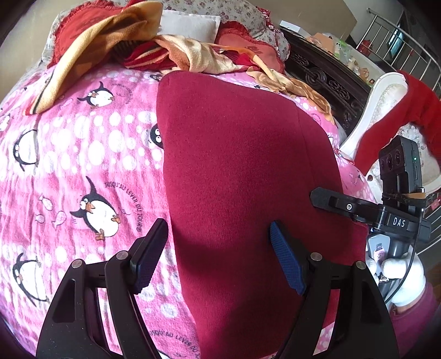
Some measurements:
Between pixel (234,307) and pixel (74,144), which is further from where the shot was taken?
pixel (74,144)
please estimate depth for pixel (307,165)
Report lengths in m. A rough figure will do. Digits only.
0.15
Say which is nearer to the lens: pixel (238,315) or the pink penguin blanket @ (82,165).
pixel (238,315)
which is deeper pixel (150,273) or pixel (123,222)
pixel (123,222)
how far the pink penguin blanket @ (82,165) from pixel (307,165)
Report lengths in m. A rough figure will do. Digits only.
0.22
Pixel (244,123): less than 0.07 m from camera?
no
